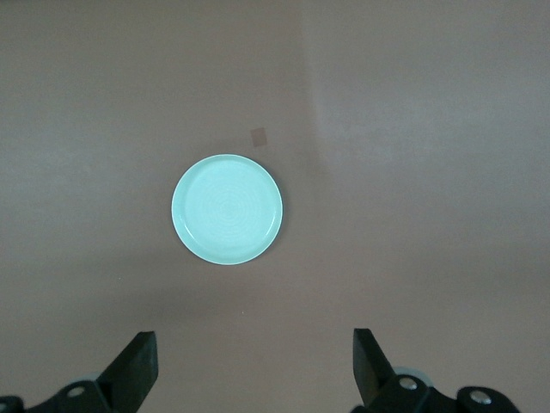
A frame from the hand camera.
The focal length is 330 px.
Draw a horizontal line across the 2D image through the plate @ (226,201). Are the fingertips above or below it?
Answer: below
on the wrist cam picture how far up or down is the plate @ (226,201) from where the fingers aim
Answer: up by 4.1 cm
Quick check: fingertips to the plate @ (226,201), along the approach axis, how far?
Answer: 41.1 cm
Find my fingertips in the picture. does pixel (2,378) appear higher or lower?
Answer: lower
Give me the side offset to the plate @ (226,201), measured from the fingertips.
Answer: left by 7.8 cm
